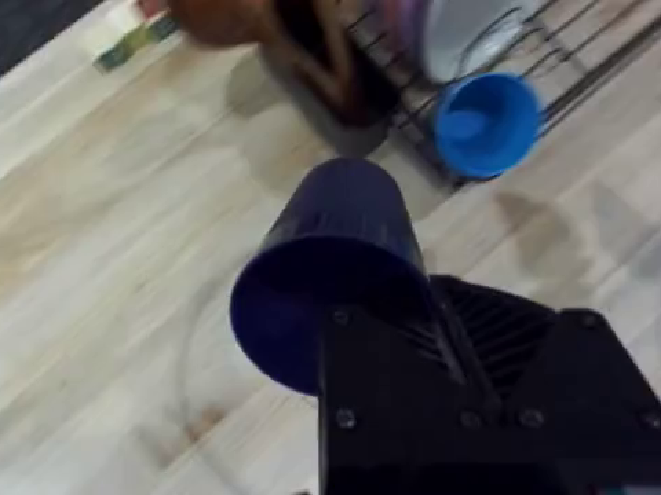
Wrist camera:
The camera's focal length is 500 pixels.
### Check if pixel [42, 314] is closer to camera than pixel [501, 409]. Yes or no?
No

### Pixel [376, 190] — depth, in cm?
20.0 cm

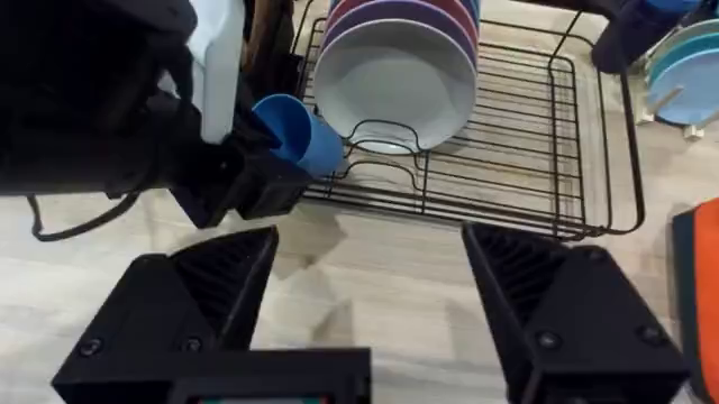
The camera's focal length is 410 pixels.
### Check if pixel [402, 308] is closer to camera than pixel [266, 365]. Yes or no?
No

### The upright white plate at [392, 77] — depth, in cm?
44.1 cm

